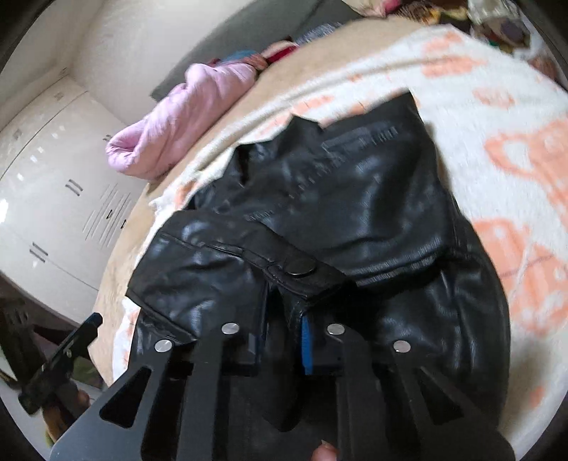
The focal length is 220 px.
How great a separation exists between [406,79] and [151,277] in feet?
1.620

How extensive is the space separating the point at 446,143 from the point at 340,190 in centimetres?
12.7

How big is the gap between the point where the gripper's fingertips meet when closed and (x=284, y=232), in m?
0.095

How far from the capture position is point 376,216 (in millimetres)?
152

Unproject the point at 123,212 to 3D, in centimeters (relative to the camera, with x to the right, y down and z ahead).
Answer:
(-179.9, -23.4, 196.4)

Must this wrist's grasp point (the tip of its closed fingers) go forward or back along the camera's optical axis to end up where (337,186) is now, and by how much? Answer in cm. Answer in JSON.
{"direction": "forward", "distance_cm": 6.6}

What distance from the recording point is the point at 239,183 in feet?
1.030

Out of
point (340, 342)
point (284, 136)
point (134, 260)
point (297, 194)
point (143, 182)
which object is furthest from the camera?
point (143, 182)

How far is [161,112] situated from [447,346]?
3.856 feet

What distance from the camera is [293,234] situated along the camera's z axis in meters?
0.209

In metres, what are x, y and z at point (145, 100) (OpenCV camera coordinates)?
(-1.627, -1.573, 1.827)

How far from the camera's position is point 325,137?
0.683ft

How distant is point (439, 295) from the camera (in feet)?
0.328

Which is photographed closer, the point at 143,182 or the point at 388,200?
the point at 388,200

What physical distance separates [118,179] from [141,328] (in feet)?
8.288

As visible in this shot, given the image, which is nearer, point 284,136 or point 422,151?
point 422,151

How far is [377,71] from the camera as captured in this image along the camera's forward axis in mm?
307

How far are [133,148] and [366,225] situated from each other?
4.363ft

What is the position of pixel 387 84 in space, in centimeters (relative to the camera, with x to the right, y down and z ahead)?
(17.4, -24.9, 26.8)

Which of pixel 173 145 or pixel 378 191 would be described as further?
pixel 173 145

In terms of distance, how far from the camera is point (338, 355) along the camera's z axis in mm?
66

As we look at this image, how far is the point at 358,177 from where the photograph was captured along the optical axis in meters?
0.174

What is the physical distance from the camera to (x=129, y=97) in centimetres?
174.8

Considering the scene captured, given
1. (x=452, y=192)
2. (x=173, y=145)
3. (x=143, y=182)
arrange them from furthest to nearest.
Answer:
(x=143, y=182), (x=173, y=145), (x=452, y=192)

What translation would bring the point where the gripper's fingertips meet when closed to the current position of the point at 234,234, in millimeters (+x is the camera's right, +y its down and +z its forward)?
(-47, -35, 77)

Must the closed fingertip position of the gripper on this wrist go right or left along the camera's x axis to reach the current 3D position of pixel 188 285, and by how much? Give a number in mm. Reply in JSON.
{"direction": "left", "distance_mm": 105}

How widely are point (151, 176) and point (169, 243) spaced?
104.9cm
